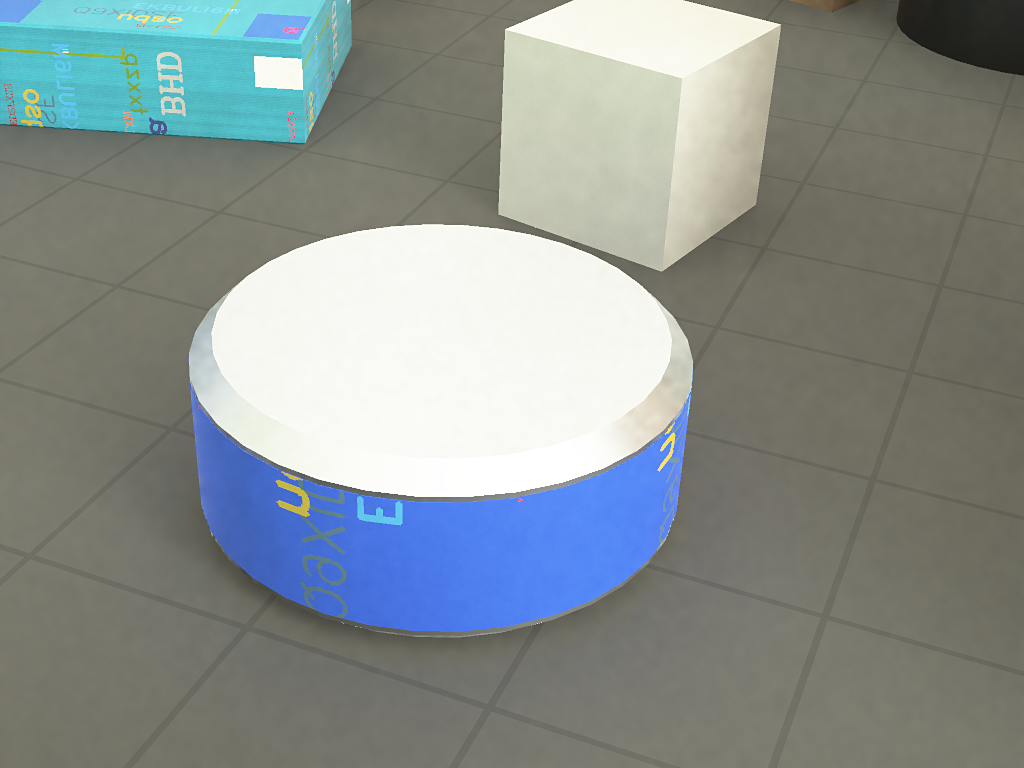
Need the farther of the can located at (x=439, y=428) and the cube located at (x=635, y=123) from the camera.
cube
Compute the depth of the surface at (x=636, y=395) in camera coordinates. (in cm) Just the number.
23.0
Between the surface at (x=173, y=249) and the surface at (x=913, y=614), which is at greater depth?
surface at (x=173, y=249)
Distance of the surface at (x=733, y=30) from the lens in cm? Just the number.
34.3
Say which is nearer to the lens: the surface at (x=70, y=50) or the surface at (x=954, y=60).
surface at (x=70, y=50)
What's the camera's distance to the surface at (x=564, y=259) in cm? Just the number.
26.8
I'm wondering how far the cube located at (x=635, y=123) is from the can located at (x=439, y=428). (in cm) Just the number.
13.1
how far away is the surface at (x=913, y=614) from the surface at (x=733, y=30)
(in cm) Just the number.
15.9
